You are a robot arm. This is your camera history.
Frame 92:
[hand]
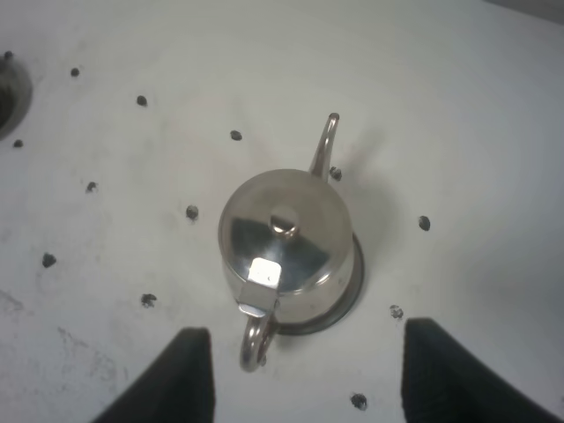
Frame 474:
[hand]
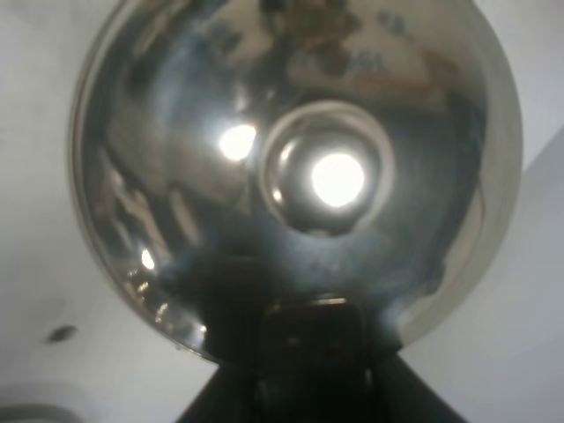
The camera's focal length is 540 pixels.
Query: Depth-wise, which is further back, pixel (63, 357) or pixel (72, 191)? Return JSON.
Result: {"result": "pixel (63, 357)"}
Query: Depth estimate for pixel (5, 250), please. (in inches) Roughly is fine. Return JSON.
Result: {"result_in": 8}
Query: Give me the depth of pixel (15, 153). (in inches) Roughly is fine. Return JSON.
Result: {"result_in": 7}
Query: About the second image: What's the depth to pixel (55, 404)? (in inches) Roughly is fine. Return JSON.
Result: {"result_in": 11}
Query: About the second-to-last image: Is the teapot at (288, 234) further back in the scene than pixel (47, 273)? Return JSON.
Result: {"result": false}
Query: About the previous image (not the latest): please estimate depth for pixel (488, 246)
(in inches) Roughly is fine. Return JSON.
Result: {"result_in": 15}
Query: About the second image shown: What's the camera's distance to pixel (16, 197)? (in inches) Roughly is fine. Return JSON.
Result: {"result_in": 7}
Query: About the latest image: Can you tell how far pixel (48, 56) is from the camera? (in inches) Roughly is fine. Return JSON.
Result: {"result_in": 7}
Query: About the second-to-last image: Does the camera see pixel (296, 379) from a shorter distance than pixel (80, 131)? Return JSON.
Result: {"result": true}
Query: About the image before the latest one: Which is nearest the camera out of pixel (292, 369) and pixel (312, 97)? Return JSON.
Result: {"result": "pixel (292, 369)"}
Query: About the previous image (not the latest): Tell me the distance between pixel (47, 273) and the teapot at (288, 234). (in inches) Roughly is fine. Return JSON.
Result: {"result_in": 8}
